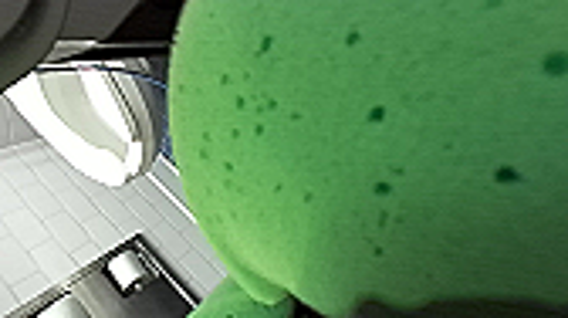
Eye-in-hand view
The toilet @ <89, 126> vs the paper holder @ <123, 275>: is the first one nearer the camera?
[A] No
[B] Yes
[B] Yes
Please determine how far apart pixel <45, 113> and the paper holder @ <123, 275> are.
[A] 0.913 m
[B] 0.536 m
[B] 0.536 m
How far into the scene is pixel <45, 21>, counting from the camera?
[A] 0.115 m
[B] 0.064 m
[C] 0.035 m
[A] 0.115 m
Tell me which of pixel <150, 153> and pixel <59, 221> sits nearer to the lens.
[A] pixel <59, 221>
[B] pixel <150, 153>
[B] pixel <150, 153>
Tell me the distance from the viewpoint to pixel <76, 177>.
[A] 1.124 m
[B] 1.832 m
[A] 1.124 m
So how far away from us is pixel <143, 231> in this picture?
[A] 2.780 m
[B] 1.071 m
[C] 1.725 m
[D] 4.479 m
[B] 1.071 m
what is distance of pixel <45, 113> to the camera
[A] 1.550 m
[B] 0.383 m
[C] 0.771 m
[C] 0.771 m
